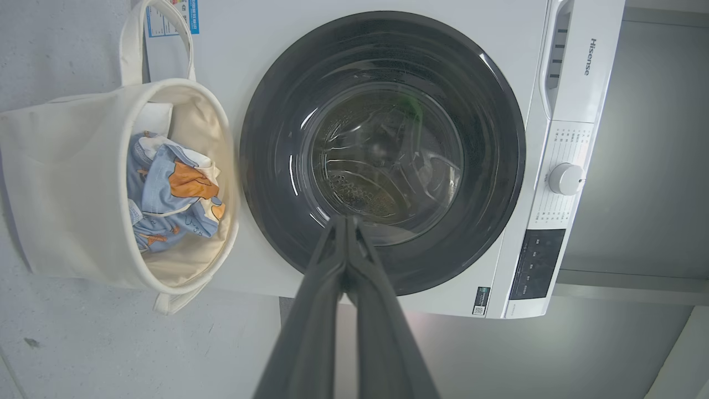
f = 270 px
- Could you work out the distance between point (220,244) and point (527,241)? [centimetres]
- 58.0 cm.
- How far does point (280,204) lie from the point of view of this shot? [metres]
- 0.515 m.
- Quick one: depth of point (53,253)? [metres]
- 0.335 m.
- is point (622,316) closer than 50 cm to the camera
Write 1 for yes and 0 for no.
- 0
